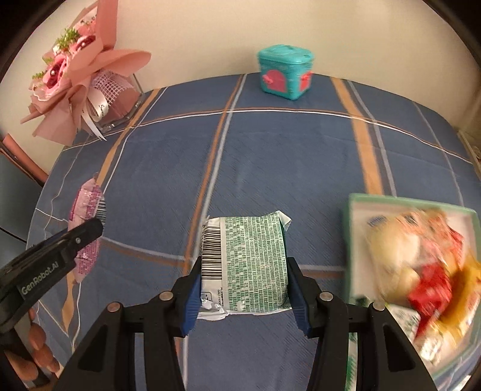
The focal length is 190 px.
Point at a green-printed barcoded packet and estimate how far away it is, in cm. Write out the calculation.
Position in the image: (244, 268)
Edge pixels: (201, 265), (286, 265)
Span in pixels = 286 − 201 = 85 px
True span ≈ 4.9 cm
Depth = focal length × true span ÷ span in pixels = 190 × 4.9 ÷ 85 = 11.0 cm
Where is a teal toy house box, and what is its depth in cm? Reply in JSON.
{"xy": [286, 65], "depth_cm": 20.9}
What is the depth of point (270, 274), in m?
0.099
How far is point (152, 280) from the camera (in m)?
0.181
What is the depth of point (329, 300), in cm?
7.2
